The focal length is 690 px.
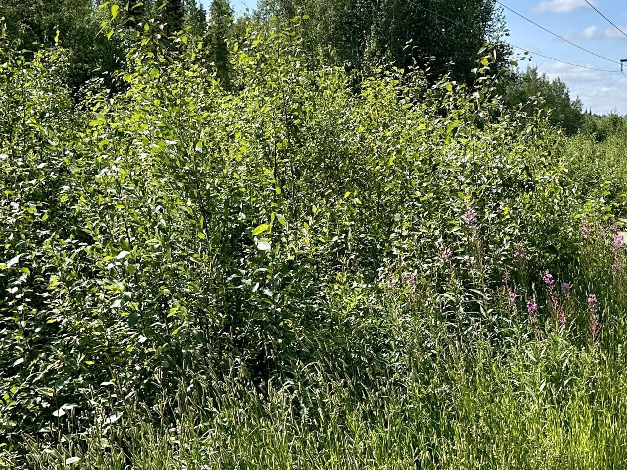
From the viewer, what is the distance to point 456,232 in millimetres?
7041

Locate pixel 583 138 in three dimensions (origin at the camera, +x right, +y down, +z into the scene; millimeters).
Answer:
(11967, -4315, 29433)

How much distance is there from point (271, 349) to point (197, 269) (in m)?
0.87

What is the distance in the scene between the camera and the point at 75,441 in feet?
15.9

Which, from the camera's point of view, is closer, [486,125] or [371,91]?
[486,125]

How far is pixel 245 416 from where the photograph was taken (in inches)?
181

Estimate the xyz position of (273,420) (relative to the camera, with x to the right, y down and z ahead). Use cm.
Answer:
(-24, 117, 461)

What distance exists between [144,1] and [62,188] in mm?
1908

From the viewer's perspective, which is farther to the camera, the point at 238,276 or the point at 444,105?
the point at 444,105

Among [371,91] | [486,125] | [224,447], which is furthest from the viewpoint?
[371,91]

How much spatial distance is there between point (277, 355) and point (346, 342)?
548 millimetres

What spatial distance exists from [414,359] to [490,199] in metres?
2.99

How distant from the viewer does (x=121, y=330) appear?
501 centimetres

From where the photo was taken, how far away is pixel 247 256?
552 cm

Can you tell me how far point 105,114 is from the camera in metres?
6.97

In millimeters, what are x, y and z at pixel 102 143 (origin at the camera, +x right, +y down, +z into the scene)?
(-1956, -882, 6556)

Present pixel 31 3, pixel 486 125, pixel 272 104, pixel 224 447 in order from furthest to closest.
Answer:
pixel 31 3 → pixel 486 125 → pixel 272 104 → pixel 224 447

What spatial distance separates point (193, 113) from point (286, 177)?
1.41 metres

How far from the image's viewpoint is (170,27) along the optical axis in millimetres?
8492

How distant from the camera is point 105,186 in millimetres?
5863

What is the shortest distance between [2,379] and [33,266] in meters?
0.84

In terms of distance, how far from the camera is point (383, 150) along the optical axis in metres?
8.37

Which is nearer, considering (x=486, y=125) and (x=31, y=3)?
(x=486, y=125)
